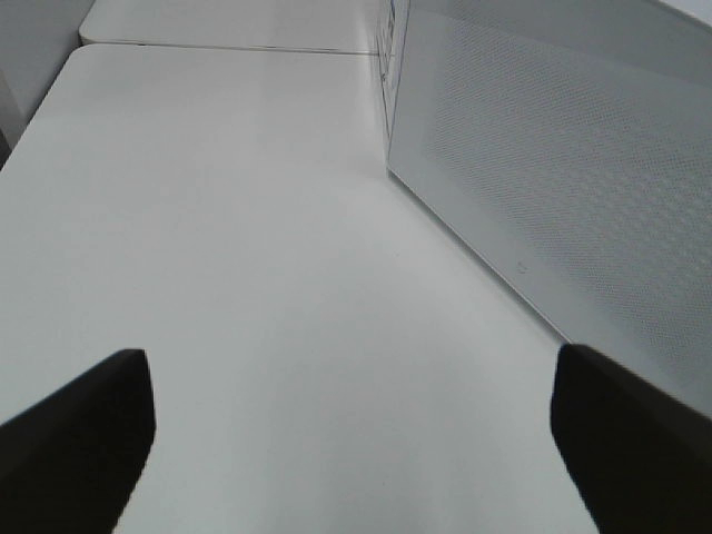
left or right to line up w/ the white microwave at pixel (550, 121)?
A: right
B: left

A

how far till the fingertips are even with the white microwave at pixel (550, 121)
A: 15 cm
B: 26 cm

B

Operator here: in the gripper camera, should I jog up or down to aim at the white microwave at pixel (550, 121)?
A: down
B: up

B

